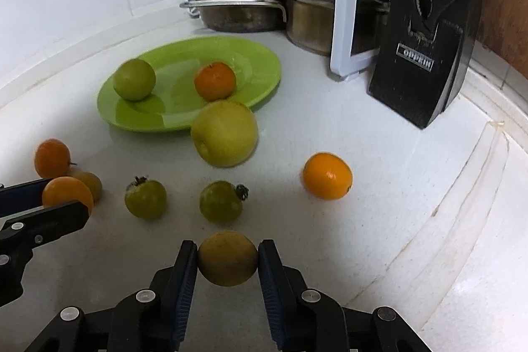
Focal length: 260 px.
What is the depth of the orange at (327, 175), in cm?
17.9
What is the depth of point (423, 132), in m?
0.214
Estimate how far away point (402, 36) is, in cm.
18.5
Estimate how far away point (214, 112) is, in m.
0.181
